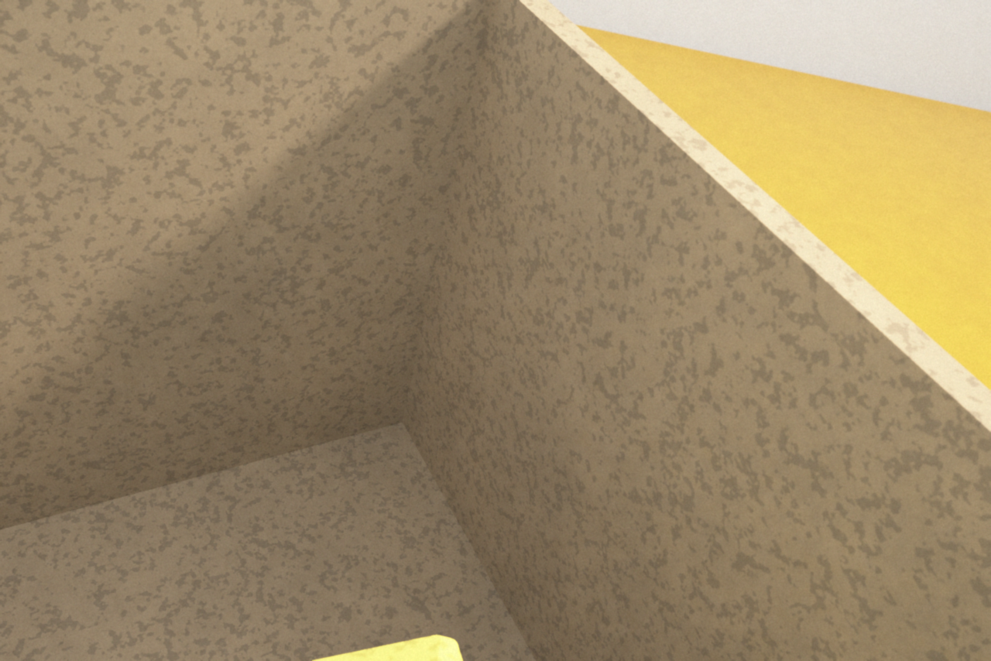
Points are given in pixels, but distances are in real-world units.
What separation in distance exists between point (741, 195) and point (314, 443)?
19.3 cm

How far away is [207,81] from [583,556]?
149 mm

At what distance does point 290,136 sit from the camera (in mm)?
212

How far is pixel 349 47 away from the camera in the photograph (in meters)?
0.20

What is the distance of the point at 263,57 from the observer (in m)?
0.19

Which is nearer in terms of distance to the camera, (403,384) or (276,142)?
(276,142)

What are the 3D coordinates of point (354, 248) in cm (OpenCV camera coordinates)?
(-4.1, -2.4, 24.8)

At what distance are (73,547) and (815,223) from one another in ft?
7.42

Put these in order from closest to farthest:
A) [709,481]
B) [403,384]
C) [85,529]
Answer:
[709,481] → [85,529] → [403,384]

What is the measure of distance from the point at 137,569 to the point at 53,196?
0.12 meters

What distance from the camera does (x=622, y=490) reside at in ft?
0.67

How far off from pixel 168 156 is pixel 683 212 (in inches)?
4.66

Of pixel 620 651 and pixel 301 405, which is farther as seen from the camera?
pixel 301 405

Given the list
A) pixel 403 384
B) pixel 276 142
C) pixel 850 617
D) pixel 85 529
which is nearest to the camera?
pixel 850 617

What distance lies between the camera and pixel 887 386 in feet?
0.45

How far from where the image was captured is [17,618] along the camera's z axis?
239mm

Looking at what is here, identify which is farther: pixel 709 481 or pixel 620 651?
pixel 620 651

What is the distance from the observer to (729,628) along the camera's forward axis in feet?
0.59

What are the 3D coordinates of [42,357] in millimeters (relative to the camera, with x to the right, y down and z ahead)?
(-117, 7, 221)

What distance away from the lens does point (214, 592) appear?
0.26m

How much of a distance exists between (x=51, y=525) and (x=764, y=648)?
0.686 ft

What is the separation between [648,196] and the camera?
176mm

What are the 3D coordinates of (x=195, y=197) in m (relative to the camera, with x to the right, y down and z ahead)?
(-0.074, -0.033, 0.211)
